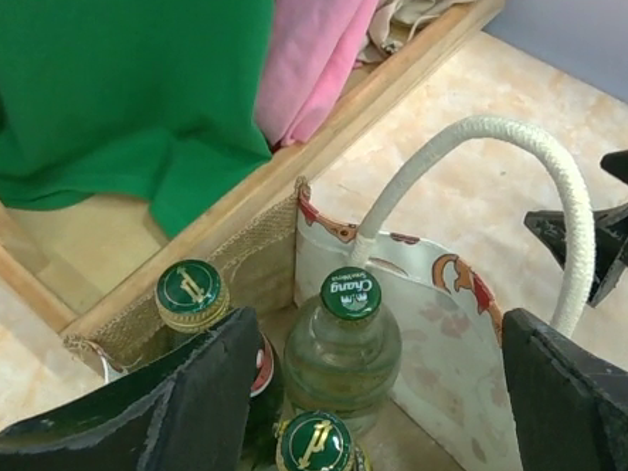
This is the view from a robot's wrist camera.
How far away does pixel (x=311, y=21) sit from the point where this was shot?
About 36.6 centimeters

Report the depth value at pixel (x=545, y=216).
About 36.5 centimeters

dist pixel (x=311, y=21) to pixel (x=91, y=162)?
About 21.2 centimeters

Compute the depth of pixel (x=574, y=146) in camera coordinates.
About 51.6 centimeters

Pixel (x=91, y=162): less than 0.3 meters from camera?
No

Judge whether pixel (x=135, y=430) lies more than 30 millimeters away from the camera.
Yes

